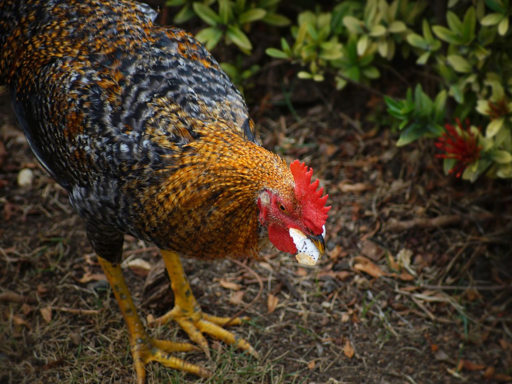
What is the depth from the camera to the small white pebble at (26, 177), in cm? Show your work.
Edge pixels: (25, 168), (25, 187)
Physical span parallel to the image plane ≈ 18.2 cm
Apparent span = 187 - 168 = 19 px
Focal length ≈ 520 px
Distance from the camera = focal length * physical span / apparent span = 520 * 18.2 / 19 = 498.1 cm
